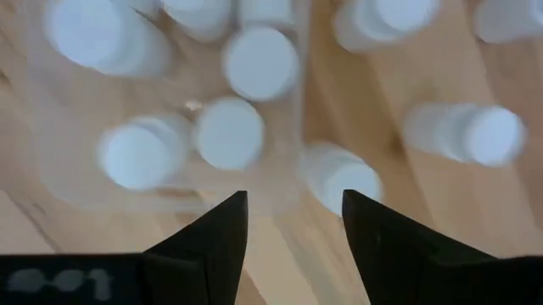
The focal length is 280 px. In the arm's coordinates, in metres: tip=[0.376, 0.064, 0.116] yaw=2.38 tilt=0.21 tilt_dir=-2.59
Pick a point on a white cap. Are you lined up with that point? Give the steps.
White cap: at (260, 62)
Going straight down, the gripper lands at: (278, 156)
Offset right in the image ≈ -0.015 m
Offset up in the image ≈ 0.062 m
Image right, in the arm's axes = (cos(yaw), sin(yaw)) = (cos(2.38), sin(2.38)) = (-0.724, 0.690)
Image up, in the arm's axes = (-sin(yaw), cos(yaw)) = (-0.690, -0.724)
Move = offset right × image right + offset up × image up = -0.015 × (-0.724, 0.690) + 0.062 × (-0.690, -0.724) = (-0.032, -0.055) m
Target = tip + move = (0.376, 0.064) + (-0.032, -0.055) = (0.344, 0.009) m
Length of the move = √((-0.032)² + (-0.055)²) = 0.064 m
Lined up (within 0.02 m)? 0.064 ≥ 0.02, so no
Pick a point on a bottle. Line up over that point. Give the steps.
Bottle: at (470, 132)
Going straight down, the gripper lands at: (278, 156)
Offset right in the image ≈ 0.114 m
Offset up in the image ≈ 0.024 m
Image right, in the arm's axes = (cos(yaw), sin(yaw)) = (cos(2.38), sin(2.38)) = (-0.724, 0.690)
Image up, in the arm's axes = (-sin(yaw), cos(yaw)) = (-0.690, -0.724)
Move = offset right × image right + offset up × image up = 0.114 × (-0.724, 0.690) + 0.024 × (-0.690, -0.724) = (-0.099, 0.061) m
Target = tip + move = (0.376, 0.064) + (-0.099, 0.061) = (0.277, 0.125) m
Length of the move = √((-0.099)² + 0.061²) = 0.116 m
Lined up to begin with (within 0.02 m)? 0.116 ≥ 0.02, so no
